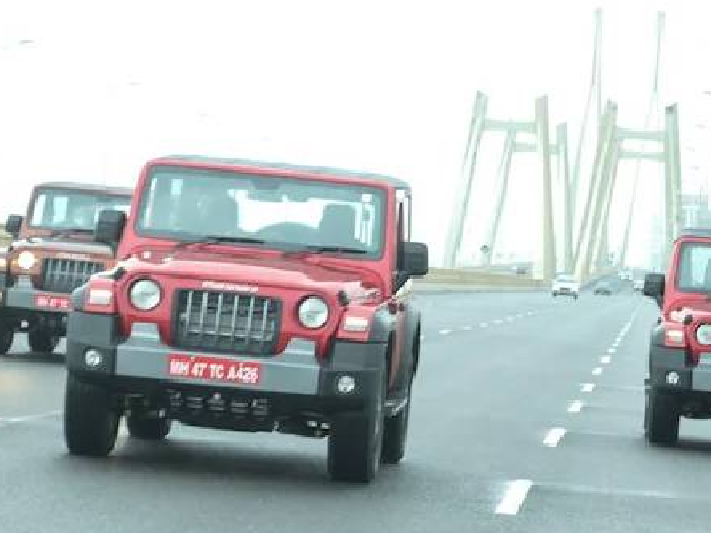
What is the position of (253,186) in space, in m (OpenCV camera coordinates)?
(-0.64, -0.50, 13.92)

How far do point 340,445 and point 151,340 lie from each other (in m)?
1.22

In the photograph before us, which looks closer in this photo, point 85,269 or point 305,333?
point 305,333

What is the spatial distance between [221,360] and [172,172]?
6.94 feet

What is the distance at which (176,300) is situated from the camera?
12517mm

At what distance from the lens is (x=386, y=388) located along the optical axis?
13251mm

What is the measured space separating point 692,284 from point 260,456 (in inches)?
244

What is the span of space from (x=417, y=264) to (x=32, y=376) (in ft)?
24.2

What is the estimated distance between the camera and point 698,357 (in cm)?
1796

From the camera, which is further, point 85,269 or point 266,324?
point 85,269

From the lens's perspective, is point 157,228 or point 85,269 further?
point 85,269

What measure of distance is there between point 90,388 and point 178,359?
23.2 inches

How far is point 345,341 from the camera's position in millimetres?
12372

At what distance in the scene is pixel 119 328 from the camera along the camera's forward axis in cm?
1250

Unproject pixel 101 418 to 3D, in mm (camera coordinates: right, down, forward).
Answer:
(-1457, 873, 12812)

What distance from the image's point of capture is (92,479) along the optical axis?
39.2 ft

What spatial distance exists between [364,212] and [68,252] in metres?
9.21

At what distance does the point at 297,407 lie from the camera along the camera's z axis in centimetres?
1239

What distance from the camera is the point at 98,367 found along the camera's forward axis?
12362mm

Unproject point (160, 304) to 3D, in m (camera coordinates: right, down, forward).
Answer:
(-1.09, 0.22, 12.53)

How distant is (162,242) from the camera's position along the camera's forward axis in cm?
1371
